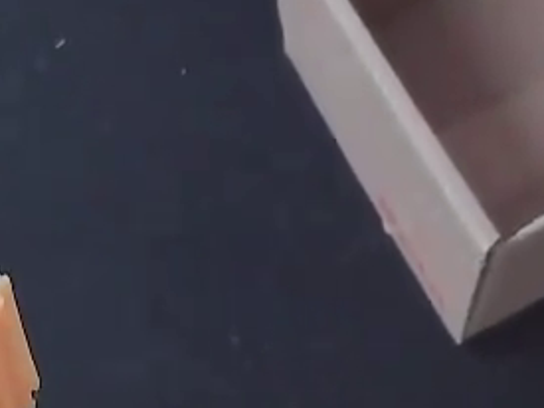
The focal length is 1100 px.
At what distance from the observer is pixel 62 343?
36.3 centimetres

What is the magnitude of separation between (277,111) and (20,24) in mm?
113

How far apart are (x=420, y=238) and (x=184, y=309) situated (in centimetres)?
8.6

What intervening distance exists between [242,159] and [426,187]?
10.4 centimetres

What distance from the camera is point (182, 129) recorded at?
39.3 centimetres

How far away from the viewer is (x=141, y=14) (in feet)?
1.359

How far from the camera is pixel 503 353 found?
13.84 inches

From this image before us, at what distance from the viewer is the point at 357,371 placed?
1.157 ft

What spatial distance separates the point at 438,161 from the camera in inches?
11.18

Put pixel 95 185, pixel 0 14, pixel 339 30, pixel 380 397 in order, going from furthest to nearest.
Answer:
pixel 0 14 → pixel 95 185 → pixel 380 397 → pixel 339 30

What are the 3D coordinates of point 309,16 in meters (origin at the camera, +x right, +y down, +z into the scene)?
(0.011, -0.058, 0.336)

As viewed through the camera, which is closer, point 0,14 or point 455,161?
point 455,161

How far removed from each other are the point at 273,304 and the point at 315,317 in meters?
0.015

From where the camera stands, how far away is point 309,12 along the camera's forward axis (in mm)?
332

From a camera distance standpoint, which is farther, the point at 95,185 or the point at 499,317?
the point at 95,185

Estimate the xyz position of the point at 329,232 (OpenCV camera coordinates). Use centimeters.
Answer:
(2.0, 1.0, 37.3)

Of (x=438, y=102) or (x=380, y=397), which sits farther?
(x=438, y=102)

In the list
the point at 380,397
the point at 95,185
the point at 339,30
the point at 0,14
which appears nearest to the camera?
the point at 339,30

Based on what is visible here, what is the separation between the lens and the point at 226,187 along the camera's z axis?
1.255 ft

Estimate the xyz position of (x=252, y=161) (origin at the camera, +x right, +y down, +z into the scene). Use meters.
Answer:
(-0.007, -0.015, 0.386)

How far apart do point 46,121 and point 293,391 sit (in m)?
0.137

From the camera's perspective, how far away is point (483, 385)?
1.141 ft
